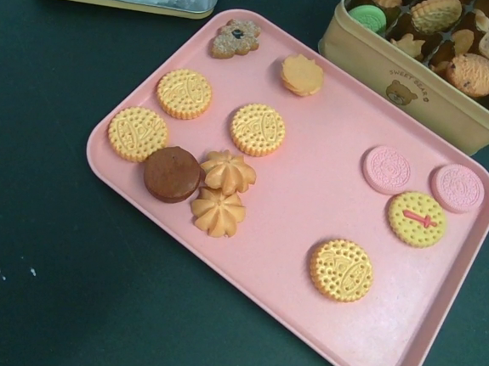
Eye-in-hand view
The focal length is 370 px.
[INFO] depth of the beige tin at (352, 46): 32.6 centimeters
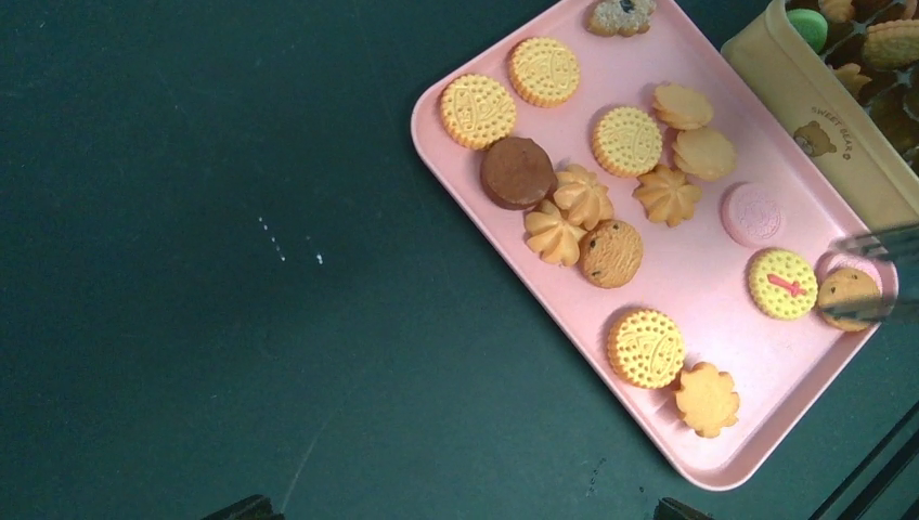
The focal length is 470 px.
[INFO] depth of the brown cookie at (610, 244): 28.5 centimeters
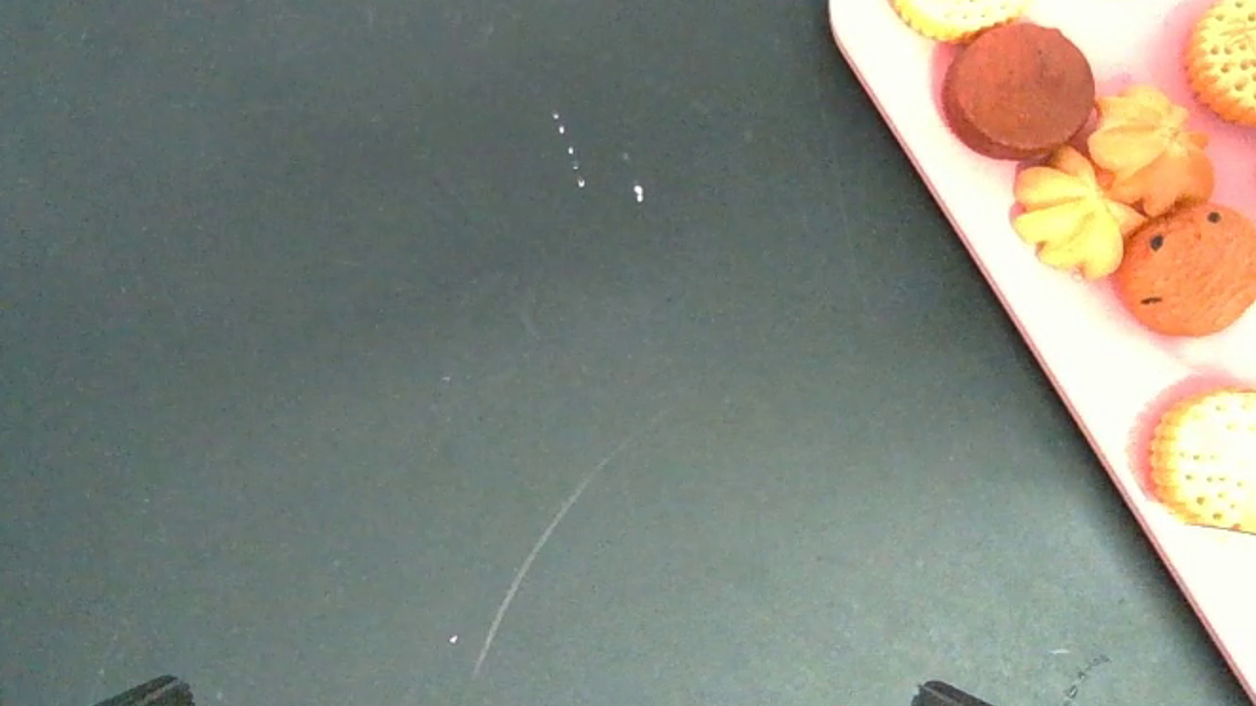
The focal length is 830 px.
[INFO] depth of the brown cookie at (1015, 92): 26.2 centimeters
